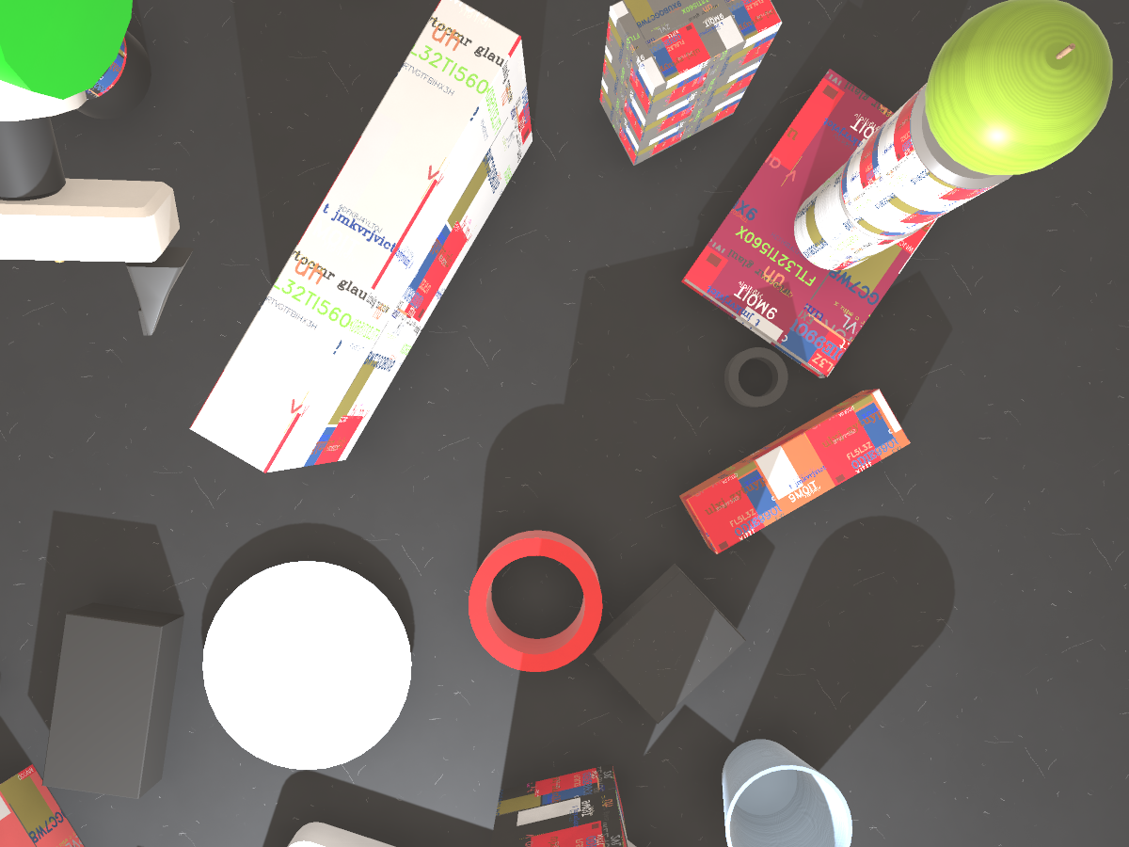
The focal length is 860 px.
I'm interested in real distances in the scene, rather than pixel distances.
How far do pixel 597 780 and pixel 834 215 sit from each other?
18.23 inches

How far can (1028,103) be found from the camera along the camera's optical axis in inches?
14.86

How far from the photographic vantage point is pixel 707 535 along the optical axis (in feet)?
2.20

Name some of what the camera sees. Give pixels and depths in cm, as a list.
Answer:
- book (767, 249): 68.9 cm

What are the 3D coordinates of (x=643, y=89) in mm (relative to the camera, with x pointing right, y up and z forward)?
(52, 221, 572)

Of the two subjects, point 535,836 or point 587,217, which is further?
point 587,217

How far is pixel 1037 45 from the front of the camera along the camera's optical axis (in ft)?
1.23

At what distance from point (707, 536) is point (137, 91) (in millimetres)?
581

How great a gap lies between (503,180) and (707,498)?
0.30 meters

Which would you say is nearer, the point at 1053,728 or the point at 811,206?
the point at 811,206

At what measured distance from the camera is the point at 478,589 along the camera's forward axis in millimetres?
662

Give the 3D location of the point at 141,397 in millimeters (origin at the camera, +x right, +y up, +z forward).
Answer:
(-348, 21, 710)

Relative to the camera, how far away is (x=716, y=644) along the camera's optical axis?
2.206 ft

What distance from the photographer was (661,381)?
710 millimetres

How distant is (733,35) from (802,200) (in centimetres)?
17.8

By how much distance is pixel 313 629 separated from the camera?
27.79 inches

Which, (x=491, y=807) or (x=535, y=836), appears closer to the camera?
(x=535, y=836)

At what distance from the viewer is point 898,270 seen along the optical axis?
2.262 ft
